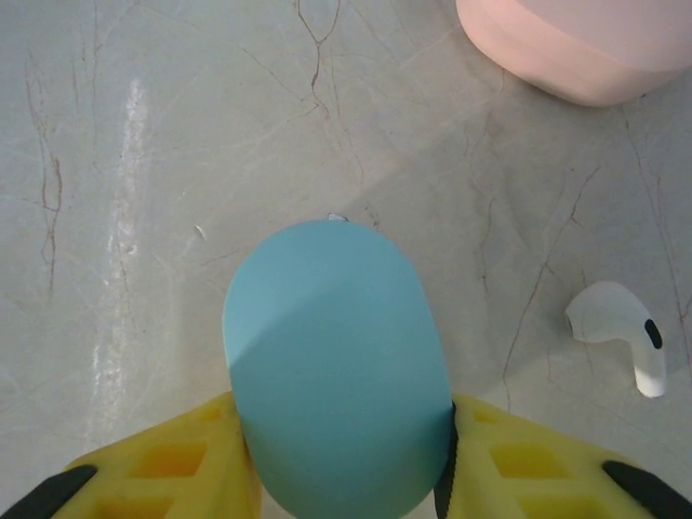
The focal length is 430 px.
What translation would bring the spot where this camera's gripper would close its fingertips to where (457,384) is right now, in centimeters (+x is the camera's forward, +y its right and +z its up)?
(1.3, 2.8, 0.4)

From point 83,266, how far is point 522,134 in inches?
4.55

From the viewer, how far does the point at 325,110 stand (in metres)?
0.108

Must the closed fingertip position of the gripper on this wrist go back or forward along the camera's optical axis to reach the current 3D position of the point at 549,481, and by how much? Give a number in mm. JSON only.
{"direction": "back", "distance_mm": 34}

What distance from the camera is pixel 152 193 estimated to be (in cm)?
10.3

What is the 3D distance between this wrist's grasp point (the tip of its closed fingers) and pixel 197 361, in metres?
0.039

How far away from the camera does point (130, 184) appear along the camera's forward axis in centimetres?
10.3

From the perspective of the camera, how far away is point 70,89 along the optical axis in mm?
104

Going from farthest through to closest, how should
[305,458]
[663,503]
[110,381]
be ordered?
[110,381], [305,458], [663,503]

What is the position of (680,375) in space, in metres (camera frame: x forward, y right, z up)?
(0.110, 0.089, -0.030)

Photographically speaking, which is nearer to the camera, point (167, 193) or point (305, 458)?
point (305, 458)

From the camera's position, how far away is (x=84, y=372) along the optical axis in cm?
10.0

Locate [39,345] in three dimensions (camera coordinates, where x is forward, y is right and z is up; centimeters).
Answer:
(9.9, -7.1, -2.0)

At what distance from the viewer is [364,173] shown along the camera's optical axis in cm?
10.8

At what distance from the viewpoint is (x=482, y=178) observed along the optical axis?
110mm

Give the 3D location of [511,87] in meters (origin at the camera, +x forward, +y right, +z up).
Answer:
(0.112, 0.045, 0.046)

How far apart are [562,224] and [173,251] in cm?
9.9

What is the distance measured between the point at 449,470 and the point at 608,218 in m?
0.079

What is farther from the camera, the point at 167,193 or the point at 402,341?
the point at 167,193

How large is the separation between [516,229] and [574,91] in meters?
0.037

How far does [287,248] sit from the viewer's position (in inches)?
3.21

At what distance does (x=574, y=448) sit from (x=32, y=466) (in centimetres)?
11.4

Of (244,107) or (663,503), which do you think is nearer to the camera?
(663,503)

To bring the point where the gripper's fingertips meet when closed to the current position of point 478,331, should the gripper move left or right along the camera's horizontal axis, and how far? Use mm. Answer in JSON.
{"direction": "right", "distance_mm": 33}

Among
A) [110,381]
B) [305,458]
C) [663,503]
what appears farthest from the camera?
[110,381]

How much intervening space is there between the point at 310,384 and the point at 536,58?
90mm

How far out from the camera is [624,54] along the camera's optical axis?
3.64 inches
